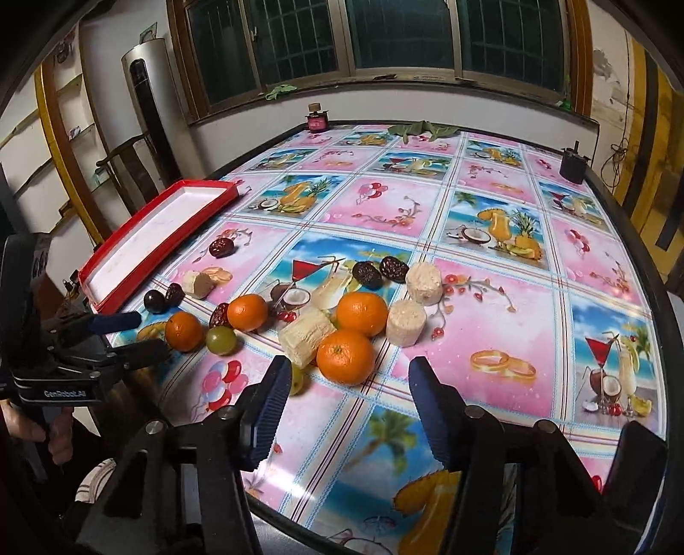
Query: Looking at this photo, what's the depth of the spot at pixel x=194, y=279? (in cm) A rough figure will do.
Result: 23 cm
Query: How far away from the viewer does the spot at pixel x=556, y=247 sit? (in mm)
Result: 235 mm
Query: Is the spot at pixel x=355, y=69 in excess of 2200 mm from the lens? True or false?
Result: false
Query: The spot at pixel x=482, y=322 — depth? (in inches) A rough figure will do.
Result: 8 in
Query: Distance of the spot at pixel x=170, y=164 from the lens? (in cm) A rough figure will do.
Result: 145 cm
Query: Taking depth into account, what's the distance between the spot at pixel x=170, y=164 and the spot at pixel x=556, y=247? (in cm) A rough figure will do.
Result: 217 cm
